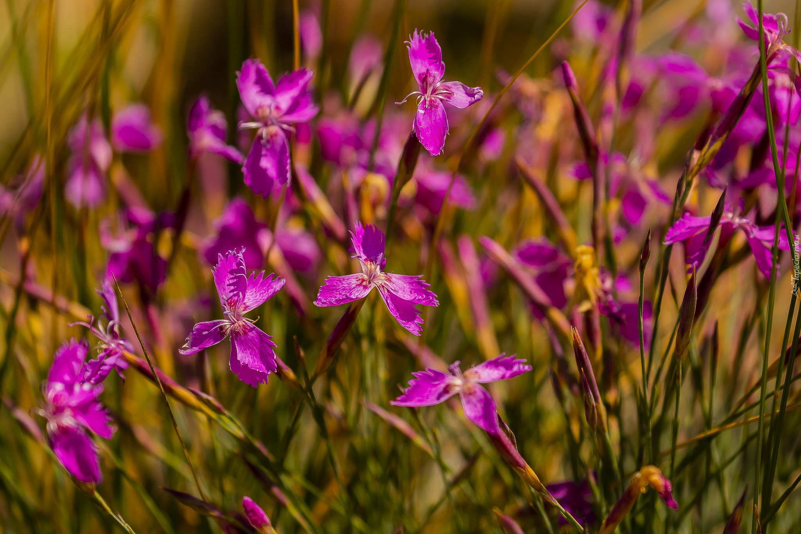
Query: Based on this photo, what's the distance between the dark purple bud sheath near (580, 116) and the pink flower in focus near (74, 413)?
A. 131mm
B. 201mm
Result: A
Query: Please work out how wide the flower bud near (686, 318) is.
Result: 3mm
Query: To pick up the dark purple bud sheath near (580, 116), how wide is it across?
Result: 3mm
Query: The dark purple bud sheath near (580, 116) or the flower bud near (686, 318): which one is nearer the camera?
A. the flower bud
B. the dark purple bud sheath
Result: A
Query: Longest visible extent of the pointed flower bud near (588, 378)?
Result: 20mm
